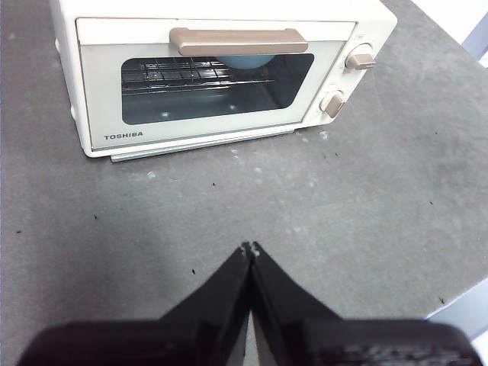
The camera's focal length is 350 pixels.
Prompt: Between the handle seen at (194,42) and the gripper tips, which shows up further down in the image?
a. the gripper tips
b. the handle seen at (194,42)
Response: a

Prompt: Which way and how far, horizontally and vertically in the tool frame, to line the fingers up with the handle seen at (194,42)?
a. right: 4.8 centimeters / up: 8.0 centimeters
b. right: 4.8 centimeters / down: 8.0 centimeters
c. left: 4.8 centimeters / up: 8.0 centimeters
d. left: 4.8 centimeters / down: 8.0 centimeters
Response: c

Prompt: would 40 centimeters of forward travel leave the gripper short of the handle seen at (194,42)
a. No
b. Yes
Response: a

